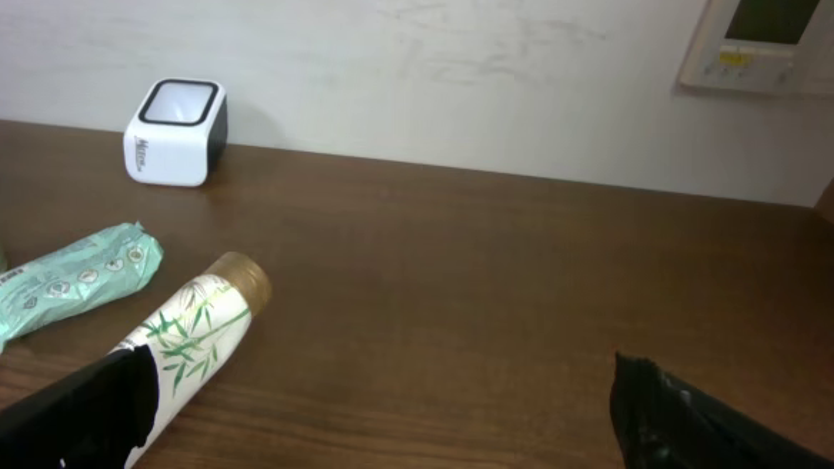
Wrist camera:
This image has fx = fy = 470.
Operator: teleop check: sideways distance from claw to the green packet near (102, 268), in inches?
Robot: Looks like 7.8 inches to the left.
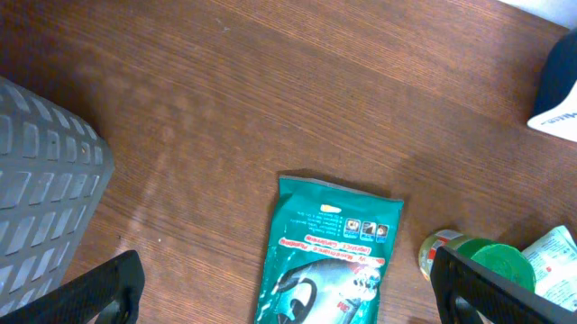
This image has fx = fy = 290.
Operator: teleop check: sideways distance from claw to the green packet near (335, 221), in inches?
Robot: Looks like 2.0 inches to the right.
